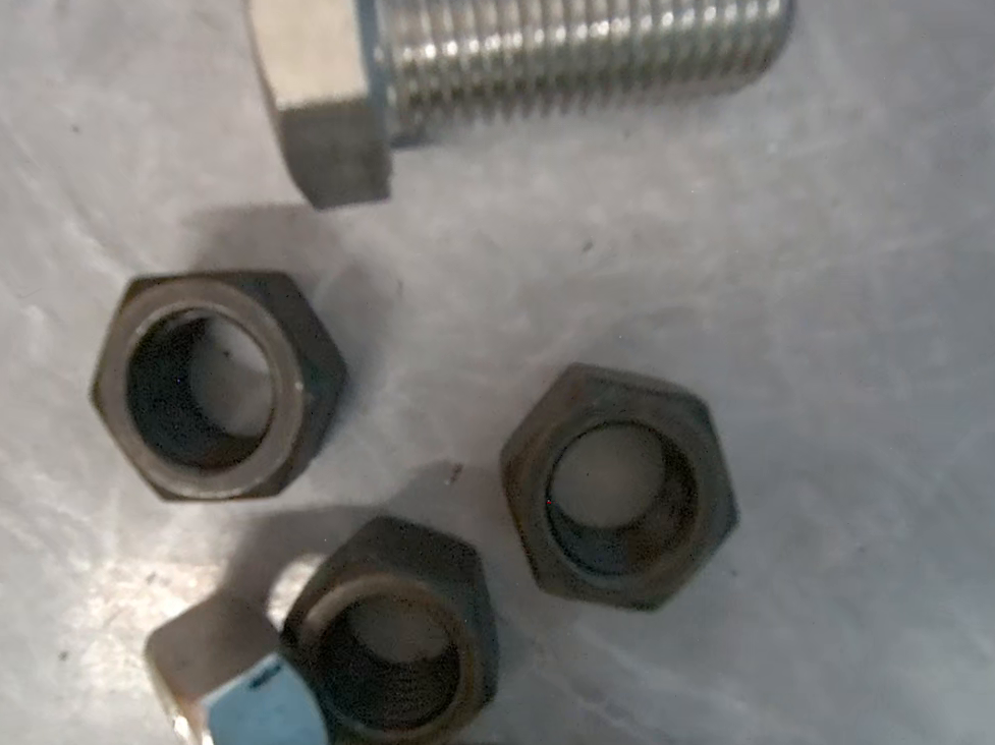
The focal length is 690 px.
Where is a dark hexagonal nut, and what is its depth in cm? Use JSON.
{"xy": [630, 565], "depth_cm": 7.8}
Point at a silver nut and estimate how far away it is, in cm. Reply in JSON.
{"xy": [236, 696], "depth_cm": 7.4}
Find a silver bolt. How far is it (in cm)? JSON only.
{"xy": [569, 17], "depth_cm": 6.2}
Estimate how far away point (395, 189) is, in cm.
8.2
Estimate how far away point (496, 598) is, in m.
0.092
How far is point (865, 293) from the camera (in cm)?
8.2
